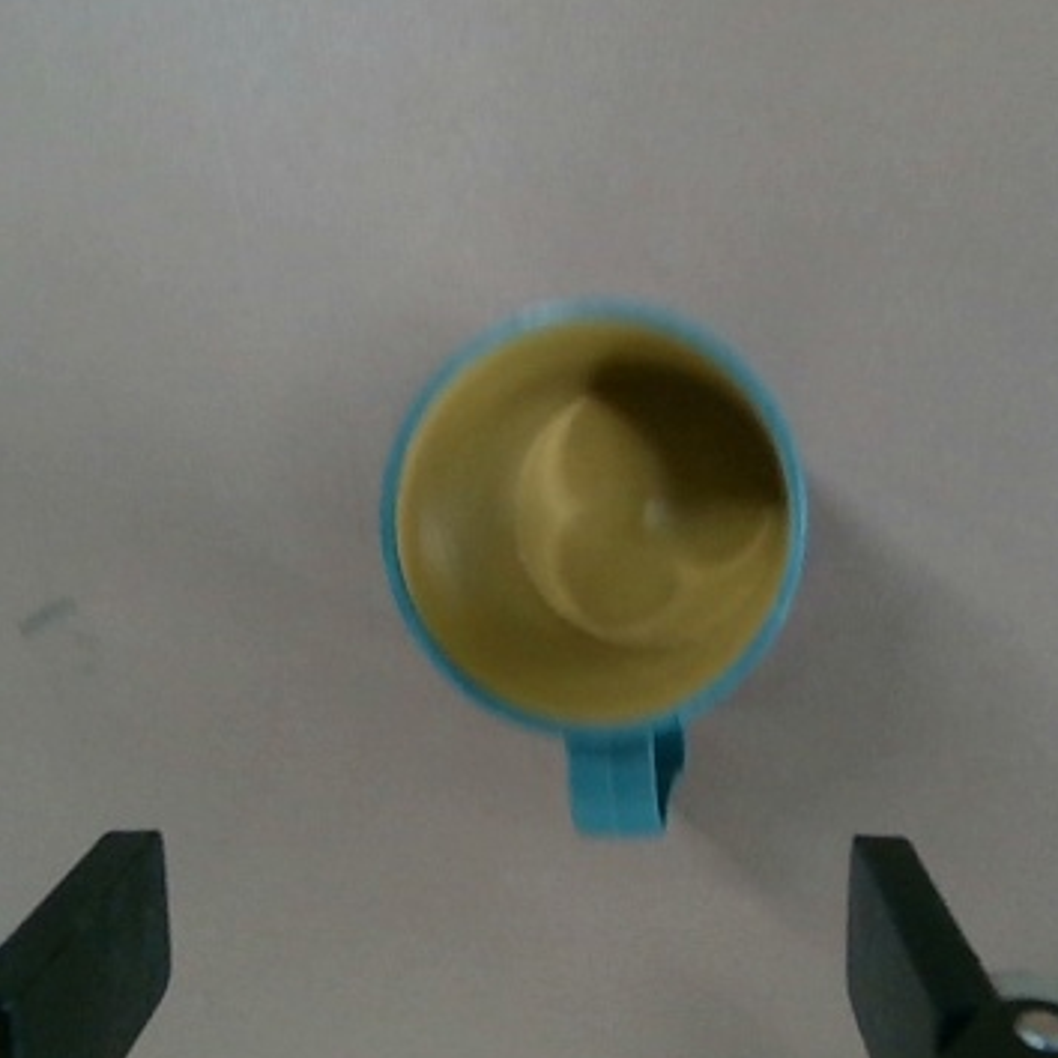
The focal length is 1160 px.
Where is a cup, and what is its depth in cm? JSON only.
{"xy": [593, 518], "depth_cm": 31.6}
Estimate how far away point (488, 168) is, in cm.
32.8
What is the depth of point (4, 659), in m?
0.347
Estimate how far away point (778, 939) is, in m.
0.304
